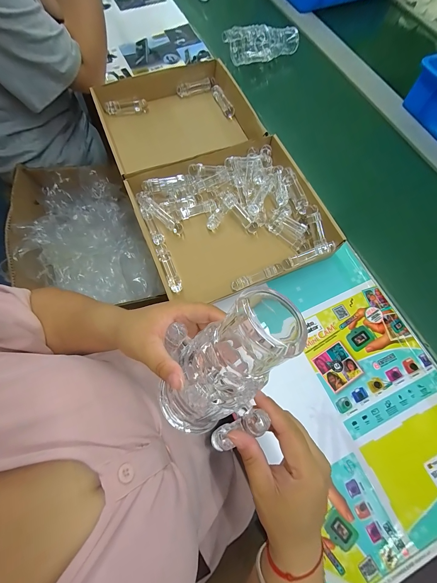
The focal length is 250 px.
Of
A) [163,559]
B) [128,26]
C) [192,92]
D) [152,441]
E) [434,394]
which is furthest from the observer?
[128,26]

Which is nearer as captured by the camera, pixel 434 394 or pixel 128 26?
pixel 434 394

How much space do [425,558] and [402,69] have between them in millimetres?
1463

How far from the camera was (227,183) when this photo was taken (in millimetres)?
507

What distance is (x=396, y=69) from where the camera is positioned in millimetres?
997

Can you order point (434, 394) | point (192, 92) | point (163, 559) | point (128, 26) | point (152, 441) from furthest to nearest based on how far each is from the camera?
1. point (128, 26)
2. point (192, 92)
3. point (434, 394)
4. point (152, 441)
5. point (163, 559)

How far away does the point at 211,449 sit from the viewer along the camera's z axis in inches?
16.51

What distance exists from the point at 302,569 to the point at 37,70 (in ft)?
2.819

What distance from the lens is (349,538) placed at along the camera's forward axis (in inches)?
13.23

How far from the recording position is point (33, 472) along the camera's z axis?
0.190 metres

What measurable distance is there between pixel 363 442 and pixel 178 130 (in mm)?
771

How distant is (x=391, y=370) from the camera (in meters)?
0.411

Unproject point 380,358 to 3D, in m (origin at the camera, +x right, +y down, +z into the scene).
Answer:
(0.267, 0.111, 0.416)

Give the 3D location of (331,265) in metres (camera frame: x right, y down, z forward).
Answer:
(0.212, -0.048, 0.473)

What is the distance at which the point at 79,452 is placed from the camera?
21.6cm

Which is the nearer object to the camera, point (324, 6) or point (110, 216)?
point (110, 216)

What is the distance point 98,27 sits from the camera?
724 mm

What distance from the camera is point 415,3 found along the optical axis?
816 mm

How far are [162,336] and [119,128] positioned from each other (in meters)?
0.613

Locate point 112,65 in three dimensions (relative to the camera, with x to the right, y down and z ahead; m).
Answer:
(-0.274, -0.583, 0.651)

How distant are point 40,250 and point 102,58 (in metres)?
0.450

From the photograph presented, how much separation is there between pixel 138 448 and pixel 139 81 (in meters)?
0.722

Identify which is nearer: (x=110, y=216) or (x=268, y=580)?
(x=268, y=580)
